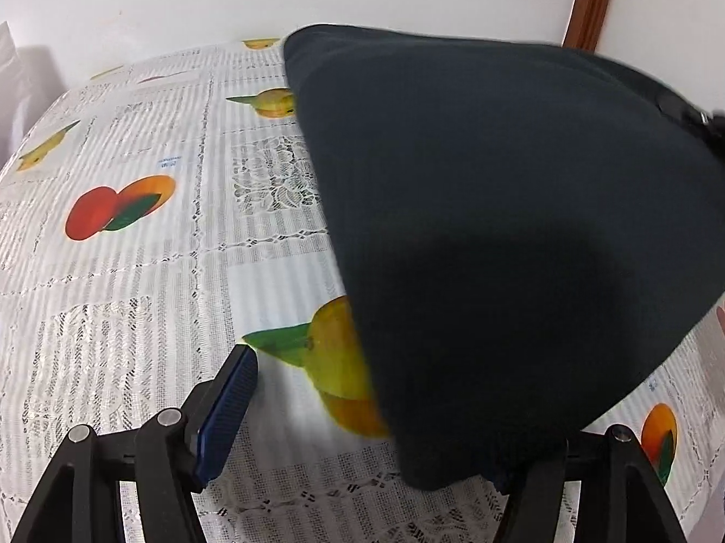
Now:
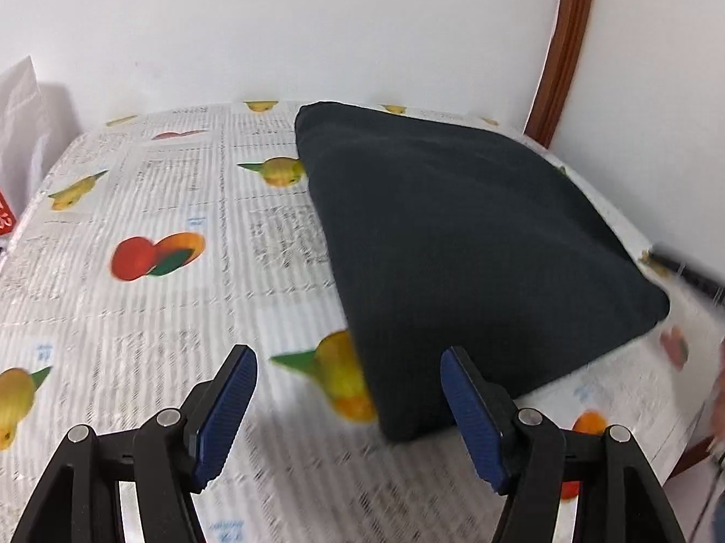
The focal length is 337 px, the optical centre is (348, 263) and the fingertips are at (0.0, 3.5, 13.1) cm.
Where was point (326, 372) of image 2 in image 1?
[322, 356]
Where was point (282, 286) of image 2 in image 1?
[267, 235]
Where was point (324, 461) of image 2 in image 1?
[315, 472]
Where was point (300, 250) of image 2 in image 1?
[295, 188]
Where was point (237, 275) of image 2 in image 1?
[210, 222]
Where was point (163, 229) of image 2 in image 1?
[129, 175]
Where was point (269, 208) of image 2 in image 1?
[259, 140]
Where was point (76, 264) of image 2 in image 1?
[32, 227]
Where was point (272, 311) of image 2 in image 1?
[251, 268]
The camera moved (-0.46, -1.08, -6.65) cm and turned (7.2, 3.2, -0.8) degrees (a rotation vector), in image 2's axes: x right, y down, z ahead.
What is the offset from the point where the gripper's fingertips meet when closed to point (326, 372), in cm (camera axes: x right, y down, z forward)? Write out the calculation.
Same point in image 1: (322, 356)
Lens distortion: too large to triangulate
Estimated depth ≈ 19.1 cm
Right of the camera ≈ -1.3 cm
Down from the camera ≈ 6.4 cm
Offset = (right, down, depth) - fingertips = (-1.3, 6.4, 19.1) - (0.0, 3.5, 13.1) = (-1.3, 2.9, 6.0) cm
If I closed now, would that point be between the fingertips? no
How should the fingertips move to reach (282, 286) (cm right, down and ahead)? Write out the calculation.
Same point in image 1: (267, 235)
Lens distortion: small
Without the rotation = (267, 235) rotated by (-7.2, -3.2, 0.8) degrees = (247, 276)
Disparity in x = 247 - 282 = -35 px
Pixels from centre = 247 - 348 = -101 px
Depth = (focal length * move right - pixels from centre * move ahead) / disparity = (337 * (-0.46) - (-101) * (-6.65)) / (-35) = (-155.02 - 671.65) / (-35) = -826.67 / (-35) = 23.6 cm
Right of the camera = (x - centre x) * depth / focal length = (282 - 348) * 23.6 / 337 = -4.6 cm
Down from the camera = (y - centre y) * depth / focal length = (286 - 263) * 23.6 / 337 = 1.6 cm
Offset = (right, down, depth) - fingertips = (-4.6, 1.6, 23.6) - (0.0, 3.5, 13.1) = (-4.6, -1.9, 10.5) cm
If I closed now, would that point be between the fingertips? no
